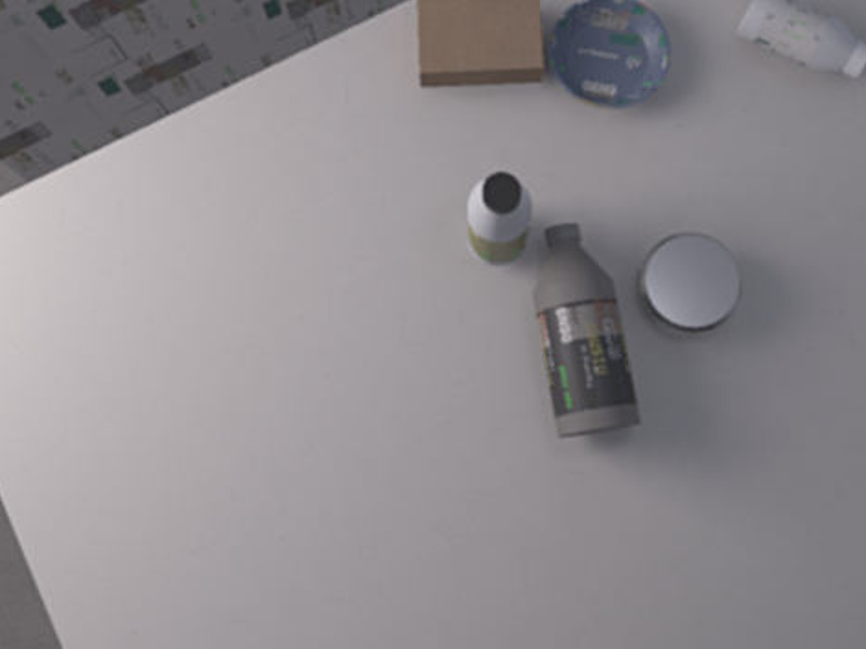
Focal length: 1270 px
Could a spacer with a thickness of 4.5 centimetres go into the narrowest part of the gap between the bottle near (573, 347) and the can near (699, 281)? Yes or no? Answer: No
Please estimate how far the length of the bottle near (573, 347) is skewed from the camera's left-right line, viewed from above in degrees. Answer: 81°
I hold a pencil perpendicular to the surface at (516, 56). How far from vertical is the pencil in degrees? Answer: 0°
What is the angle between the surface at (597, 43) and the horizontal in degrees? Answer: 0°
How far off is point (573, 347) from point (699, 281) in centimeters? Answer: 12.7 centimetres
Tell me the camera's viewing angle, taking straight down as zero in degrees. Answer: 9°
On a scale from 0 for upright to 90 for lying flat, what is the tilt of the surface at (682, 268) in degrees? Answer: 90°
